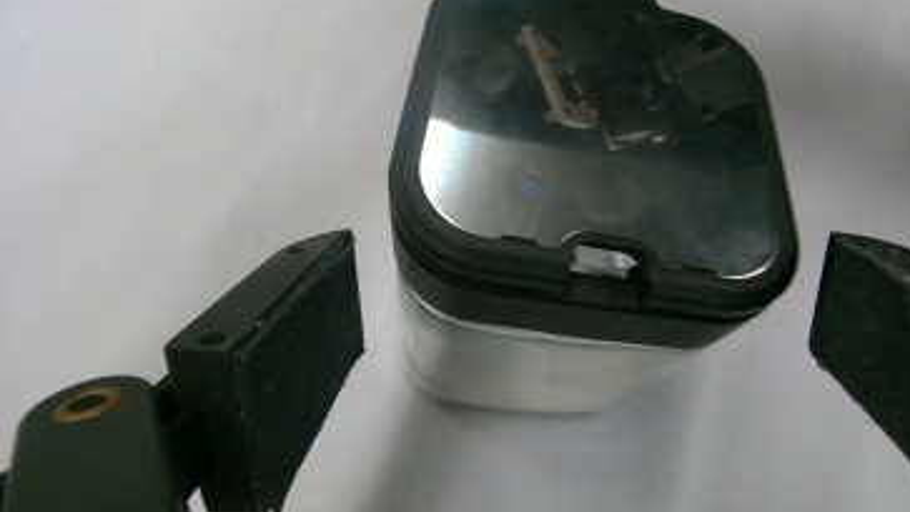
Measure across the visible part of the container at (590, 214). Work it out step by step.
Actual size ≈ 7.6 cm
Opposite edges: (390, 199), (779, 159)
Size in the image = √((779 − 390)² + (199 − 159)²) = 391 px
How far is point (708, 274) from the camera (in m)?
0.093
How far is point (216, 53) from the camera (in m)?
0.202
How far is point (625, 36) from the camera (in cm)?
11.7
